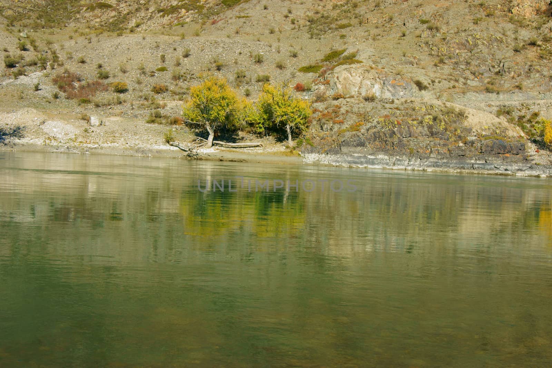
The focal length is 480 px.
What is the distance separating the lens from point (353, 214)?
17.1 m

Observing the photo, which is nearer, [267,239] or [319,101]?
[267,239]

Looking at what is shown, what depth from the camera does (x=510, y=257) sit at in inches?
445

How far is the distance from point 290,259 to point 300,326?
11.8 ft

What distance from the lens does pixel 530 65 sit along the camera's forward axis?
7806cm

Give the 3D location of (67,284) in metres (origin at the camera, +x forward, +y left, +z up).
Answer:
(7.85, 3.39, -1.63)

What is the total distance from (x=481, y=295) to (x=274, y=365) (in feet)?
14.6

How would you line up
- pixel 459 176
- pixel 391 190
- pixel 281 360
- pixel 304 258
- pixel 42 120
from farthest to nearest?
pixel 42 120, pixel 459 176, pixel 391 190, pixel 304 258, pixel 281 360

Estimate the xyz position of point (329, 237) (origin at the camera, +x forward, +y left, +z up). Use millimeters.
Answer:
(12711, -1411, -1416)

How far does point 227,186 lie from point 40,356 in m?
20.1

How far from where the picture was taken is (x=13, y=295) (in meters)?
7.21

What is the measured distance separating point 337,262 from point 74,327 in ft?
18.0

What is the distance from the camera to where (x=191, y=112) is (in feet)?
203

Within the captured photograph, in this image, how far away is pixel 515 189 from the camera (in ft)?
108

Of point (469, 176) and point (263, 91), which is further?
point (263, 91)

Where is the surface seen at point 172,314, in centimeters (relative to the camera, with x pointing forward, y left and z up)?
(672, 144, -181)

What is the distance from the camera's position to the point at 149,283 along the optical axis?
26.4 ft

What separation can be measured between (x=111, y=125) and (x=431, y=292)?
6048 cm

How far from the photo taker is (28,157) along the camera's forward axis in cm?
4409

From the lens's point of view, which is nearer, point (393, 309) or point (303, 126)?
point (393, 309)

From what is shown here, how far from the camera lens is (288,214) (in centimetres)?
1639

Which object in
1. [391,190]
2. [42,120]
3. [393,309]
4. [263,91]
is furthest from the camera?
[263,91]

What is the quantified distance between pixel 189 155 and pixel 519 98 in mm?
48463
